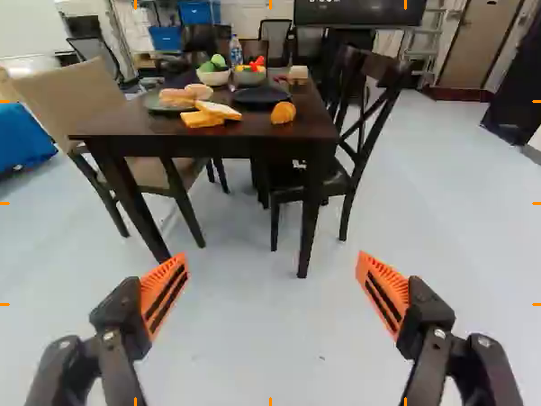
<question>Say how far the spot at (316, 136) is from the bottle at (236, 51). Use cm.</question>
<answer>75.7</answer>
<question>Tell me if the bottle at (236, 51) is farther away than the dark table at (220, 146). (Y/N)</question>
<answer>Y</answer>
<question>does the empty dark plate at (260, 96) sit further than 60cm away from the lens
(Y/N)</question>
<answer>Y</answer>
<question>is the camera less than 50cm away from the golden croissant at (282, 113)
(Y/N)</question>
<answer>N</answer>
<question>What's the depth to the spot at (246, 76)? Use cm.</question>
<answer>104.0</answer>
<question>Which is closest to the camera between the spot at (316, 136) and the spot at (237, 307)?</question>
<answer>spot at (316, 136)</answer>
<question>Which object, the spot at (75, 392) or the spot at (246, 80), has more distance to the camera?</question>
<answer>spot at (246, 80)</answer>
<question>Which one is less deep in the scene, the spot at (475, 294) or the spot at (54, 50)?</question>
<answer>spot at (475, 294)</answer>
